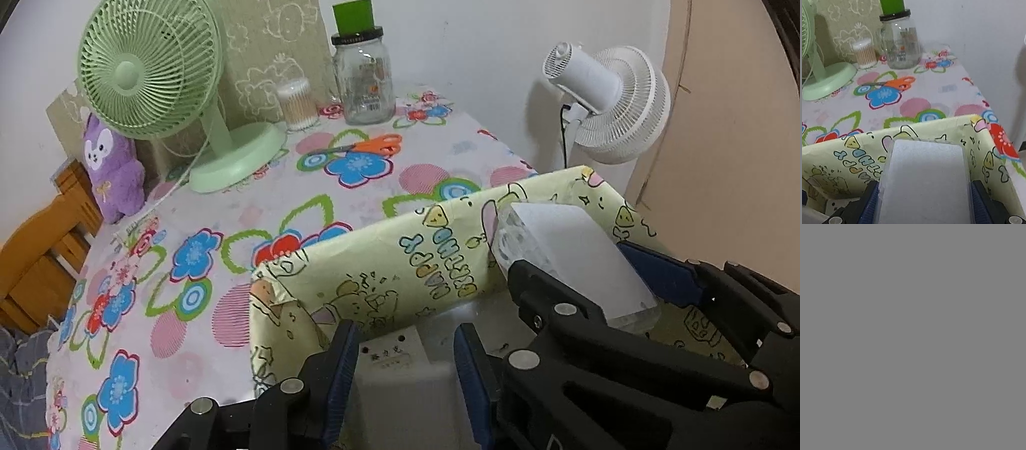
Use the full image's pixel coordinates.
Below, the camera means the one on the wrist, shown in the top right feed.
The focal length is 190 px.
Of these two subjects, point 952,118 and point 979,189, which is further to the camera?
point 952,118

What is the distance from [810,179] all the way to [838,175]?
3.8 cm

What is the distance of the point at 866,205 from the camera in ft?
0.277

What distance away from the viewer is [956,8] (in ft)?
1.621

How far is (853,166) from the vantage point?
0.153 m

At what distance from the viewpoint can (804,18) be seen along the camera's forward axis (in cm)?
28.4

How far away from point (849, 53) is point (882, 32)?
7.49 inches

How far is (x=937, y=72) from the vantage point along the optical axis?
0.406 meters

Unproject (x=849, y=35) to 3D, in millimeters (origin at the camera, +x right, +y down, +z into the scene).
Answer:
(-199, -238, 515)

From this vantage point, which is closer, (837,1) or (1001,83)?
(837,1)

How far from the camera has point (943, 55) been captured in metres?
0.477

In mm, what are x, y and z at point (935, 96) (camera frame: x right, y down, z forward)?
(39, -28, 336)

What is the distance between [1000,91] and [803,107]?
683 millimetres

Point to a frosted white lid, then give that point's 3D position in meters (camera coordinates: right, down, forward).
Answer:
(923, 193), at (0.005, 0.046, 0.100)

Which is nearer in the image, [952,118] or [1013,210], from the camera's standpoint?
[1013,210]

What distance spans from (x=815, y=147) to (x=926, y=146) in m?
0.095

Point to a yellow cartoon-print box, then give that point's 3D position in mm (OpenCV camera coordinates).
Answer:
(842, 159), at (-62, 39, 148)

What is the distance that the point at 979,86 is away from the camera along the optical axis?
668mm

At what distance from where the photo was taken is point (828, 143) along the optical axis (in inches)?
5.66
